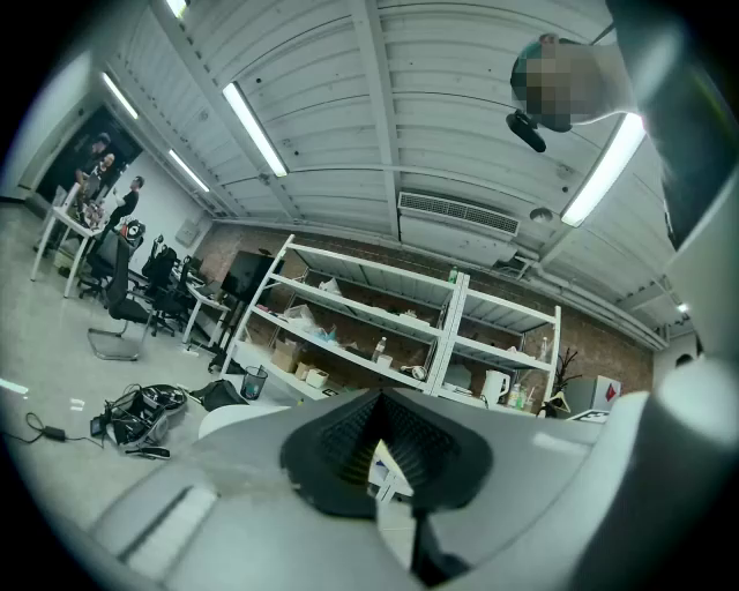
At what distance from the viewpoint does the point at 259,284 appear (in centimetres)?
197.6

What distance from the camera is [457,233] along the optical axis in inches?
65.57

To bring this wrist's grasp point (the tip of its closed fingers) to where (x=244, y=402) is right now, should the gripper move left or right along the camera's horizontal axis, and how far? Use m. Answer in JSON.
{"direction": "left", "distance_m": 1.210}

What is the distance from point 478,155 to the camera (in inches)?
44.06

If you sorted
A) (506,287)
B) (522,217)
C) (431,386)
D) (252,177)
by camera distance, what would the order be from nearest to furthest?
1. (431,386)
2. (522,217)
3. (506,287)
4. (252,177)

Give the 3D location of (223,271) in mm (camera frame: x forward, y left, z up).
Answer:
(2746, 2914, 528)

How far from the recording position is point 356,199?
7.012 feet

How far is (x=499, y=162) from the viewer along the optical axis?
1084mm

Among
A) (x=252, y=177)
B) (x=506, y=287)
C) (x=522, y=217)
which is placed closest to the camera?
(x=522, y=217)

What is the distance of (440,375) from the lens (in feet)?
3.79

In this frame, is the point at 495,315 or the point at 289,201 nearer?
the point at 495,315

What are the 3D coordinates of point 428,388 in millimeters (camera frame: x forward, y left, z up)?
(1140, -395, -643)

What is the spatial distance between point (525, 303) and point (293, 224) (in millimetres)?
3625

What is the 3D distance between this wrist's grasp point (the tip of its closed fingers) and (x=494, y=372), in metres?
1.54

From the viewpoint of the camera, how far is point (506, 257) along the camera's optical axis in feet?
5.40

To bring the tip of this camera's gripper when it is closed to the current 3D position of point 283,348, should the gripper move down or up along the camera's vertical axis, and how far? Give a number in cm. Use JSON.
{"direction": "down", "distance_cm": 39.6}

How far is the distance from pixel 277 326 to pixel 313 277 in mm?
807

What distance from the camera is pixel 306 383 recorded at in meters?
1.36

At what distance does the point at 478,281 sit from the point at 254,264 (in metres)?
2.96

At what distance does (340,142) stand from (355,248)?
1.33m

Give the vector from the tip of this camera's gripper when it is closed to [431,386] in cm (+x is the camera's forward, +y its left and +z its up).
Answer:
(103.3, -40.5, -57.4)

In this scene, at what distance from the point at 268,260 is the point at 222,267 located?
5.801ft

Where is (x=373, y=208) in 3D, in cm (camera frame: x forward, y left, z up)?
(219.4, 0.3, 122.6)

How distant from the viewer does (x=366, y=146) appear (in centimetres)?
140.4

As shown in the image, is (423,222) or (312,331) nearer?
(312,331)

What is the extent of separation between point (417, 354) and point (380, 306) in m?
0.69

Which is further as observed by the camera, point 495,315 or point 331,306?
point 331,306
